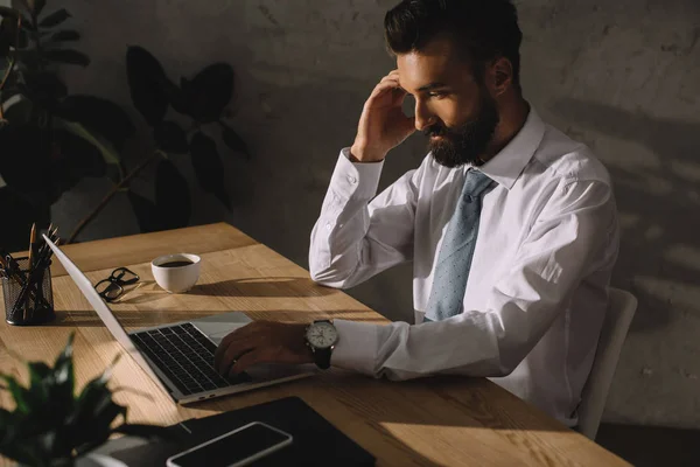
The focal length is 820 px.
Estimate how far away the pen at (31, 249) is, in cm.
158.5
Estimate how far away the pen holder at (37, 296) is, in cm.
155.8
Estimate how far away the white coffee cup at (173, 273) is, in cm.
170.5
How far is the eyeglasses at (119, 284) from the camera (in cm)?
174.0
